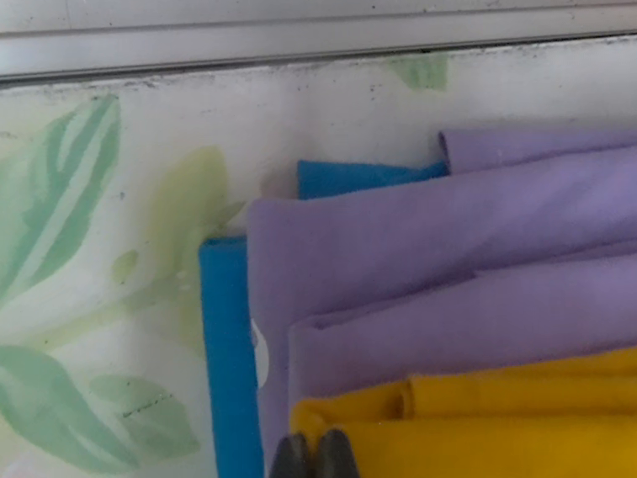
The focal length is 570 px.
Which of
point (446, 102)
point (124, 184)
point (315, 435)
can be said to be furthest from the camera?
point (446, 102)

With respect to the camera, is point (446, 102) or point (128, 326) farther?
point (446, 102)

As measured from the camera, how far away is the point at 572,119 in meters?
0.183

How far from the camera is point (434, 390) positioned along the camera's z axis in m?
0.118

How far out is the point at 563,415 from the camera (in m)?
0.122

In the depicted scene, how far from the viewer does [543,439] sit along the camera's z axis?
4.59 inches

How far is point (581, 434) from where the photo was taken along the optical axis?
119mm

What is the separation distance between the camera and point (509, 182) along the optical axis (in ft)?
0.469

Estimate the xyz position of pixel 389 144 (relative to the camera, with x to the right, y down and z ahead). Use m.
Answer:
(0.020, -0.026, 0.159)

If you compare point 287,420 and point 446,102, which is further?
point 446,102

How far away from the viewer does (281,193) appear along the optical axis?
0.150 meters

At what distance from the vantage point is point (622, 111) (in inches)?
7.51

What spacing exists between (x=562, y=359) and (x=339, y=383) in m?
0.055

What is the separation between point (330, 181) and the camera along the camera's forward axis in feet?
0.481

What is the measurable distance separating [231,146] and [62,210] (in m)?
0.042

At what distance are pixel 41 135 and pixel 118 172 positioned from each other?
0.060ft

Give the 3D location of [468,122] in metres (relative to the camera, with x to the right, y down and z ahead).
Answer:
(0.045, -0.034, 0.168)

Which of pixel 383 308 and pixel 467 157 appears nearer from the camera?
pixel 383 308

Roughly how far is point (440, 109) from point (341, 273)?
0.063 metres

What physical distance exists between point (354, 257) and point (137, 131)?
0.059 meters

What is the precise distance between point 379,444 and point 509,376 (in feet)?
0.117

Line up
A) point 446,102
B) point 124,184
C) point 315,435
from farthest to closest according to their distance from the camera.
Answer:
point 446,102
point 124,184
point 315,435

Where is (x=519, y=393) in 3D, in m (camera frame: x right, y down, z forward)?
(0.041, 0.029, 0.123)
